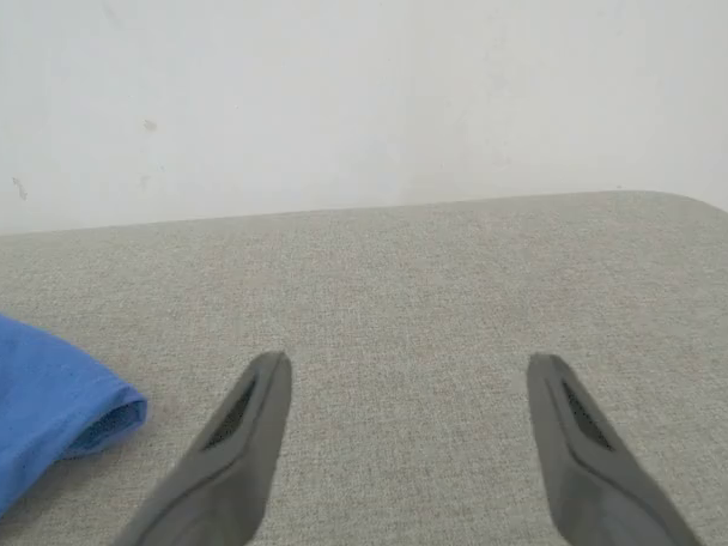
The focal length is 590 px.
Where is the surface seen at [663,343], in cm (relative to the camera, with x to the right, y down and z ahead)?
(15.0, 3.5, 28.4)

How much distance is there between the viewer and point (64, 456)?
22.5 centimetres

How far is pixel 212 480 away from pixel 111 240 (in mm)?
378

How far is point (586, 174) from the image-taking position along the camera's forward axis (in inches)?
22.70

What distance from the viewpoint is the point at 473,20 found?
19.43 inches

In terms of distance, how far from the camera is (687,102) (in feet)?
1.78

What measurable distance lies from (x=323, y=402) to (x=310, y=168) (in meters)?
0.34

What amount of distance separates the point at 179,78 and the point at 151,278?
22.1 centimetres

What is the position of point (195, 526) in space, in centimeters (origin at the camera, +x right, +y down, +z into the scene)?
(-2.2, 3.2, 7.6)

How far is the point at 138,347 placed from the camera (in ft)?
0.96

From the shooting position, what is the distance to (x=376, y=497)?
0.699 ft

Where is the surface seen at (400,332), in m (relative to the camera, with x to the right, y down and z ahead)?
(0.018, 0.030, 0.296)

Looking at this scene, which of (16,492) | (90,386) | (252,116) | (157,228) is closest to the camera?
(16,492)

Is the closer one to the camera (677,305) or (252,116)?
(677,305)

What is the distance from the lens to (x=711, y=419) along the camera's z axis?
0.780 feet

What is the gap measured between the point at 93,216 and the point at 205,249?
0.23 m

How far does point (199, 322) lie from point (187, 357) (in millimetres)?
30

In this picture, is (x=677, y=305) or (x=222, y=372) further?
(x=677, y=305)

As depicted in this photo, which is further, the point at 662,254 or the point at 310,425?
the point at 662,254

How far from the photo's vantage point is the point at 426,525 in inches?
8.00

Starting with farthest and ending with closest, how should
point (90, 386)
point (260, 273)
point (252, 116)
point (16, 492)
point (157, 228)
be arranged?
point (252, 116) > point (157, 228) > point (260, 273) > point (90, 386) > point (16, 492)

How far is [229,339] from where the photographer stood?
296 mm

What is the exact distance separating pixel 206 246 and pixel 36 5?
0.798ft
